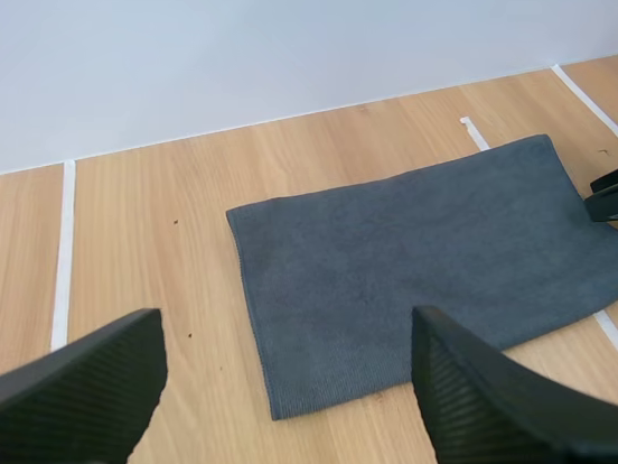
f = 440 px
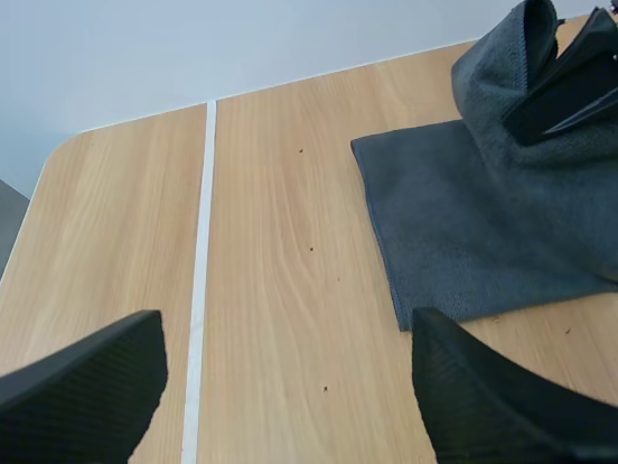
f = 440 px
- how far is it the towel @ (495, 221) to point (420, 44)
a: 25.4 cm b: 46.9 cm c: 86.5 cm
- a
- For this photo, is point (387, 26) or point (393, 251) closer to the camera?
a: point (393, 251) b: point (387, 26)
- a
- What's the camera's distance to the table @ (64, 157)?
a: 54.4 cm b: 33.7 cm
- a
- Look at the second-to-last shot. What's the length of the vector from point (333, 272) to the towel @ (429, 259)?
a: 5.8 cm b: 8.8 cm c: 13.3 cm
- b
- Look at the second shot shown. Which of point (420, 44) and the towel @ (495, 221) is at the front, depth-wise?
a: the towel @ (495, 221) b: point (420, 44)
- a
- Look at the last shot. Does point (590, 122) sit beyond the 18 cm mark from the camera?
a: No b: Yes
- b
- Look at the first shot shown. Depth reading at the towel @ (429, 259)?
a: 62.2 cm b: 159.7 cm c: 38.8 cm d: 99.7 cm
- c
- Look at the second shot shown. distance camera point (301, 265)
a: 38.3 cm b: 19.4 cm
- a
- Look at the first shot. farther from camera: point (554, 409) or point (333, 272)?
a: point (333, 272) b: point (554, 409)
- a
